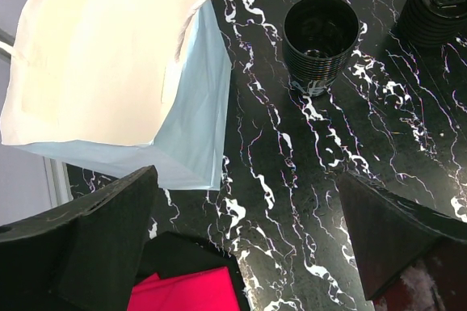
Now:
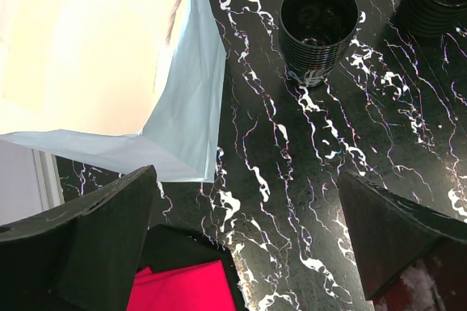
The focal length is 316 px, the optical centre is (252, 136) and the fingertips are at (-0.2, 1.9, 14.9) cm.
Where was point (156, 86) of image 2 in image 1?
[166, 99]
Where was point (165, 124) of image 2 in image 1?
[174, 135]
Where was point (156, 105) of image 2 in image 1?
[166, 117]
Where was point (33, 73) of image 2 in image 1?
[50, 87]
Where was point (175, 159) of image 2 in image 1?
[183, 167]
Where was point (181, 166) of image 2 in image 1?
[188, 174]
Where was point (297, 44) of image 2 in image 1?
[300, 56]
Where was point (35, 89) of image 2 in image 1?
[51, 101]
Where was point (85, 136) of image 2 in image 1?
[99, 146]
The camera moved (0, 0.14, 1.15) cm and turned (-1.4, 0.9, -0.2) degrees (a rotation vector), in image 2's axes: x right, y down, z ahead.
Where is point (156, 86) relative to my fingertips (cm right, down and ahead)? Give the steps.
Same point in image 1: (166, 99)
Lens distortion: small
Corrected for the turn = (166, 99) rotated by (1.4, -0.9, 0.2) degrees = (161, 91)
Shift in x = 161 − 156 = 5 px, too small to triangulate
Depth by eye ≈ 21.0 cm
Right of the camera = (x − centre x) × depth / focal length = (156 − 252) × 21.0 / 316 = -6.4 cm
Down from the camera = (y − centre y) × depth / focal length = (86 − 136) × 21.0 / 316 = -3.3 cm
From the fingertips = (right, down, depth) − fingertips = (-6.4, -3.3, 21.0) − (-0.2, 1.9, 14.9) = (-6.2, -5.2, 6.1) cm
Between the fingers? no
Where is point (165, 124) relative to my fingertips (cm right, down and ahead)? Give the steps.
Same point in image 1: (174, 135)
Lens distortion: small
Corrected for the turn = (174, 135) rotated by (1.4, -0.9, 0.2) degrees = (169, 127)
Shift in x = 169 − 165 = 4 px, too small to triangulate
Depth by eye ≈ 23.0 cm
Right of the camera = (x − centre x) × depth / focal length = (165 − 252) × 23.0 / 316 = -6.3 cm
Down from the camera = (y − centre y) × depth / focal length = (124 − 136) × 23.0 / 316 = -0.9 cm
From the fingertips = (right, down, depth) − fingertips = (-6.3, -0.9, 23.0) − (-0.2, 1.9, 14.9) = (-6.1, -2.8, 8.1) cm
Between the fingers? no
